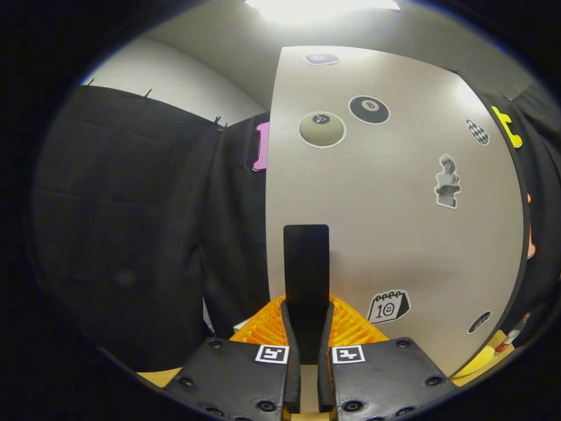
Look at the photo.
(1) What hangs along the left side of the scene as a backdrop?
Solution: dark fabric curtains
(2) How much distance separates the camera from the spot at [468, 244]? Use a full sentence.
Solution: By my estimate, the spot at [468, 244] is 14.1 cm from the camera.
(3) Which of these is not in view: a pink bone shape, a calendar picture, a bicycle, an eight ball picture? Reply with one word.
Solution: bicycle
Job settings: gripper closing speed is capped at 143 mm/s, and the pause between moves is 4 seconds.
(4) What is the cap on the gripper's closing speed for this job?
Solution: 143 mm/s
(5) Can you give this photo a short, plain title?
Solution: Gripper facing a sticker-covered board
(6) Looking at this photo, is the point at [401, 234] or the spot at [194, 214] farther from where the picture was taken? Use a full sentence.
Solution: Seen from the camera, of the point at [401, 234] and the spot at [194, 214] the further one is the spot at [194, 214].
